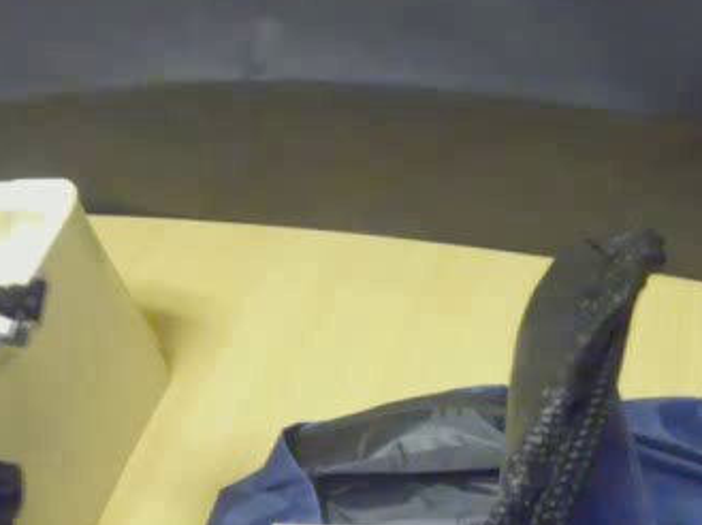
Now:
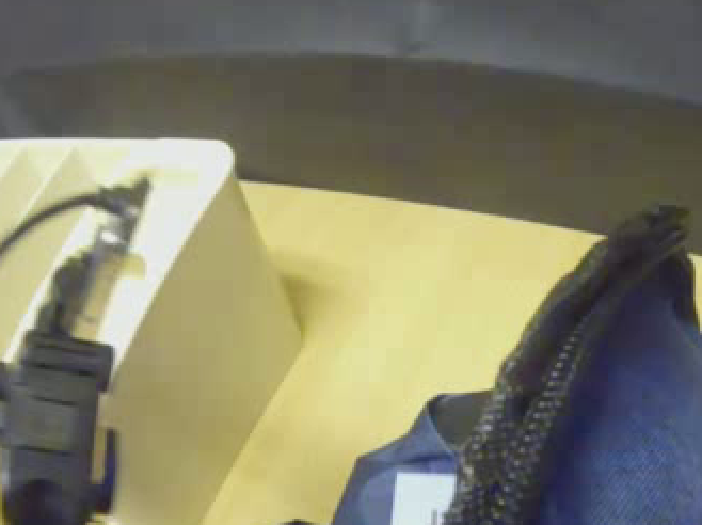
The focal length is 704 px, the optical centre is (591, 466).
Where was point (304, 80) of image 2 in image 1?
[161, 109]
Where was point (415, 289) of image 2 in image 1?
[276, 313]
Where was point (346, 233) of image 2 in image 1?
[208, 262]
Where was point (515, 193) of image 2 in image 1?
[366, 208]
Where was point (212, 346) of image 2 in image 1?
[82, 385]
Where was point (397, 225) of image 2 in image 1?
[262, 250]
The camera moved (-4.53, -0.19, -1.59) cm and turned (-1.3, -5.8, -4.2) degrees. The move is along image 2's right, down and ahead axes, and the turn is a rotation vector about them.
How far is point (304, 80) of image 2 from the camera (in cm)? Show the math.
Match in image 1: (161, 109)
Lens distortion: too large to triangulate
Depth: about 47.1 cm
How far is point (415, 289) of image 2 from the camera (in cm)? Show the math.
Match in image 1: (276, 313)
Lens distortion: too large to triangulate
Depth: about 57.0 cm
